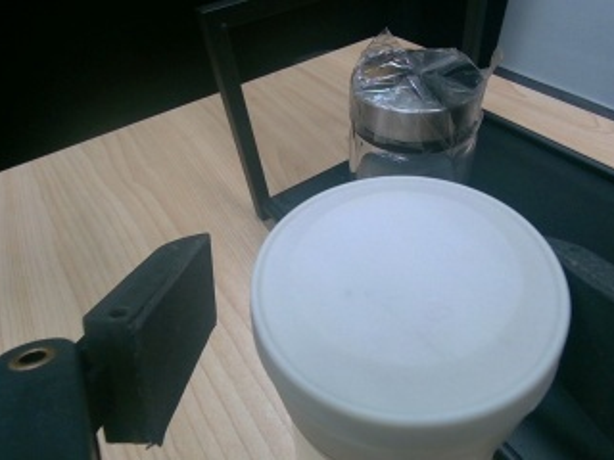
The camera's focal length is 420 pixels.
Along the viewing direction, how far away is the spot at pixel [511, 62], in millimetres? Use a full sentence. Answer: Relative to the camera, the spot at pixel [511, 62] sits at a depth of 1572 millimetres.
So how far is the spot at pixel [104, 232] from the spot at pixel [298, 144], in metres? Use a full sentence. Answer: distance from the spot at pixel [104, 232] to the spot at pixel [298, 144] is roughly 0.170 metres
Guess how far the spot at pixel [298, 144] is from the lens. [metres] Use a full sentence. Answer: The camera is separated from the spot at pixel [298, 144] by 0.367 metres.
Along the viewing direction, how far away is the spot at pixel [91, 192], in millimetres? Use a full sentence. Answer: Measured from the camera, the spot at pixel [91, 192] is 361 millimetres away.
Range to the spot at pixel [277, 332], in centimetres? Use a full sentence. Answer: The spot at pixel [277, 332] lies at roughly 7.3 centimetres from the camera.
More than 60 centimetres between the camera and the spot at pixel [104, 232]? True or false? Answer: false
